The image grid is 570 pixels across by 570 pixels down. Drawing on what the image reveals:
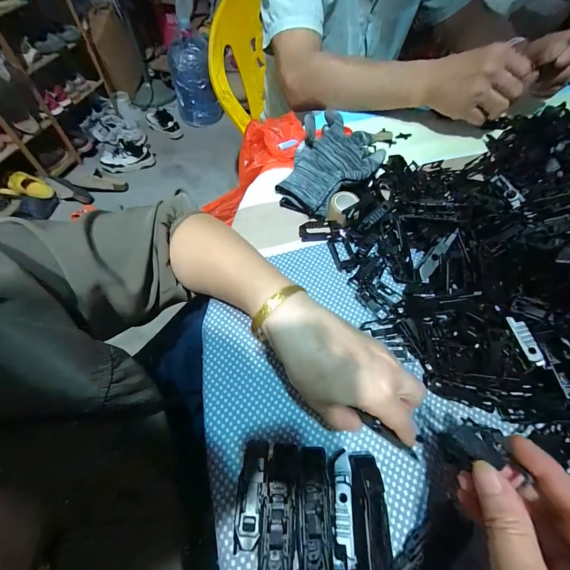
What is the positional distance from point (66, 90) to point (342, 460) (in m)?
2.38

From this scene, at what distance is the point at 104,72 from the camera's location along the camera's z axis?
2.01 metres

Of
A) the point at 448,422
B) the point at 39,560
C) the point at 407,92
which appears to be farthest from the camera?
the point at 407,92

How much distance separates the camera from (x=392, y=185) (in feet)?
1.26

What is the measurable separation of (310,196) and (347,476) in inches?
11.34

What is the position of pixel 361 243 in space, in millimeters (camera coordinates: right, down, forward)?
(91, -49, 331)

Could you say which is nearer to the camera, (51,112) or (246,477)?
(246,477)

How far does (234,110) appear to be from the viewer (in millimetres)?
912

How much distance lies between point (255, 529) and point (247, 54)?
1291mm

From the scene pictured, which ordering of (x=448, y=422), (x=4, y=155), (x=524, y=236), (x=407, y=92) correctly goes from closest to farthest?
(x=448, y=422)
(x=524, y=236)
(x=407, y=92)
(x=4, y=155)

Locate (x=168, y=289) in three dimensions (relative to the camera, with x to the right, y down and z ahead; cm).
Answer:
(-11.4, 0.5, 27.3)

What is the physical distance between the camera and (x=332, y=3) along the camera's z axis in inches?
22.43

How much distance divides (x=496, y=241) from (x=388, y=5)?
66.9cm

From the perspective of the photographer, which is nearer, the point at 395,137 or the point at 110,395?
the point at 110,395

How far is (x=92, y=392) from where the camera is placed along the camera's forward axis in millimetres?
204

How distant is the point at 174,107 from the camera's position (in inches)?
86.42

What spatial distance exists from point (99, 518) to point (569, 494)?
0.29 meters

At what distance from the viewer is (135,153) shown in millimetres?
1648

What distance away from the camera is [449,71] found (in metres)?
0.40

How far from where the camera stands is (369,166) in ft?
1.17

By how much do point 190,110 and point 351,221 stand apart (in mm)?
2060

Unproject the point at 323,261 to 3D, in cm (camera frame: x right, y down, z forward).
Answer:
(4.4, -2.7, 32.1)
